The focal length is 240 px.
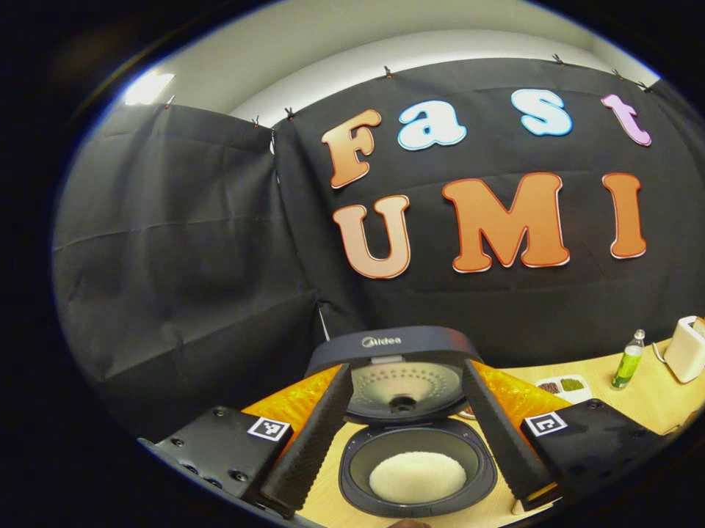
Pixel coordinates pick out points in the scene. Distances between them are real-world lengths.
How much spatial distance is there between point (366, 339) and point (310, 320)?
36.05 inches

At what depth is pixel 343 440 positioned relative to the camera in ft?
1.44

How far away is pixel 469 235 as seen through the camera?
0.63 m

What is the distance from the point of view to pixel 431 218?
0.71 meters

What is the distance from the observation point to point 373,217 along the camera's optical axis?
0.86 meters

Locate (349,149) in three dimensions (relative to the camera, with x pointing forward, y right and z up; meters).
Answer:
(0.861, -0.032, 0.528)

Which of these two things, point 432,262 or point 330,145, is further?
point 330,145

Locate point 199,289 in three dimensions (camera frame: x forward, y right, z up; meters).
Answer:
(0.646, -0.507, -0.087)

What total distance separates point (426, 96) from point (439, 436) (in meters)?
1.12

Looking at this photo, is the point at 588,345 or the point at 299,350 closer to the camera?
the point at 588,345

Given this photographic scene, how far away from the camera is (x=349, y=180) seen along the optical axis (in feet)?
2.92

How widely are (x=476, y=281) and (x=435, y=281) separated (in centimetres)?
14.0

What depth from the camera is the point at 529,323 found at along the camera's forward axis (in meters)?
0.56

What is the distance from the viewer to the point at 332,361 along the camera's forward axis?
223mm

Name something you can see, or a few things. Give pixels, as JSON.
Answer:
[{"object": "pale ceiling", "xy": [341, 29]}, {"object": "rice cooker", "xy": [418, 469]}, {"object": "black cloth wall", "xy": [186, 242]}]

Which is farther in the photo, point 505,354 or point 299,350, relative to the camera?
point 299,350

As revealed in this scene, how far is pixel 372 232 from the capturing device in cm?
87.9

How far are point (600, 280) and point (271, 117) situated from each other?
1.78 metres
